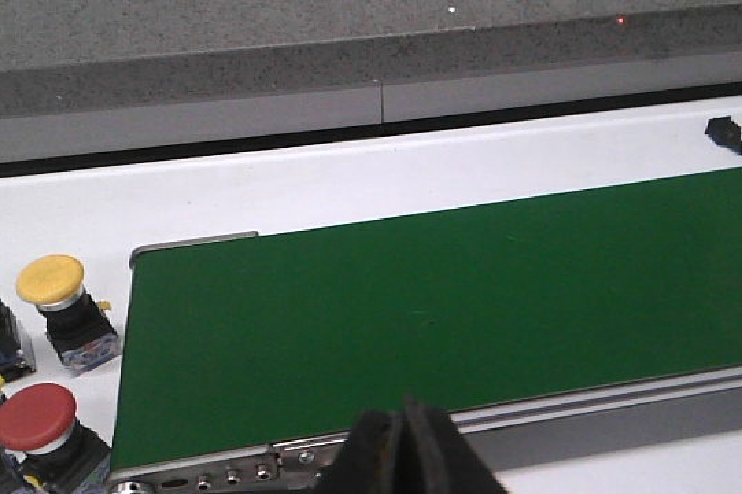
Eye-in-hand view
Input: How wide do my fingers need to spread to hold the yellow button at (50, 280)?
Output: About 37 millimetres
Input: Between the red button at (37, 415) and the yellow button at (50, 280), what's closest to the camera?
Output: The red button
